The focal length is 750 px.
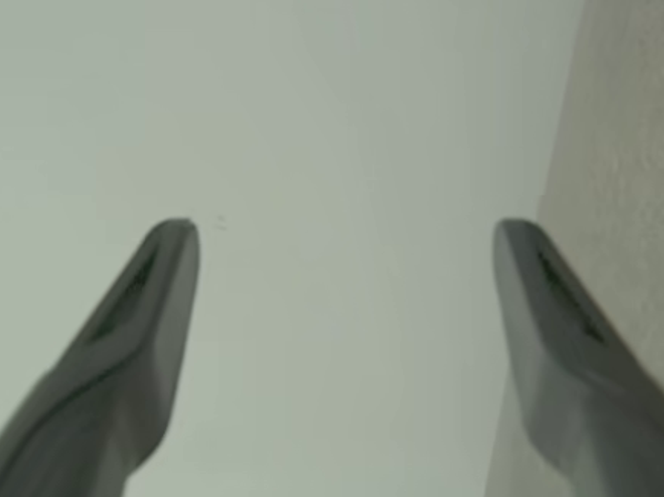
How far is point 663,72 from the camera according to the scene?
10.84 inches

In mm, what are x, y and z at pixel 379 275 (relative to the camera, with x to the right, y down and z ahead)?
(49, 26, 767)

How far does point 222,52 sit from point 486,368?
1.545 ft

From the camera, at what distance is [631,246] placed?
308 mm

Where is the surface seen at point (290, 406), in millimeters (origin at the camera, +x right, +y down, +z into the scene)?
(-48, 186, 900)

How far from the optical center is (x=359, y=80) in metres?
0.62

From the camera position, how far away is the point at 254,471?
38.77 inches

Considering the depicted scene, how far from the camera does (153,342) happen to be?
0.09 metres

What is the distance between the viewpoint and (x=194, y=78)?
2.055 ft

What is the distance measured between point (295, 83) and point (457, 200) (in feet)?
0.64

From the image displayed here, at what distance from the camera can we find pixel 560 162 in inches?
16.31

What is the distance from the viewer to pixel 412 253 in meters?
0.75

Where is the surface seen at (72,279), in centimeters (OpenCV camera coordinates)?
(-26.7, 3.1, 77.3)

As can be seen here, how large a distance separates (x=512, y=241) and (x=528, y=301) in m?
0.01

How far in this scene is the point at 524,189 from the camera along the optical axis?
695mm
